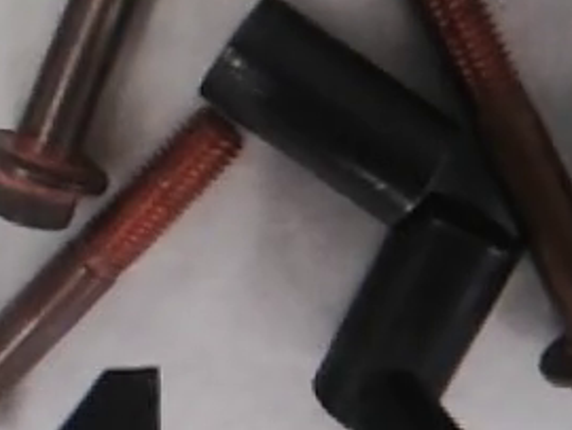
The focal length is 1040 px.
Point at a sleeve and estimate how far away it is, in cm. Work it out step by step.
Pixel: (418, 310)
Edges: (349, 429), (475, 208)
Span in the image = √((475 − 349)² + (429 − 208)²) = 254 px
Real span ≈ 3.4 cm
Depth = focal length × real span / span in the image = 1040 × 3.4 / 254 = 13.9 cm
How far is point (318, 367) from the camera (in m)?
0.150
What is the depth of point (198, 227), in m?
0.152
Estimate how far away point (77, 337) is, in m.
0.157
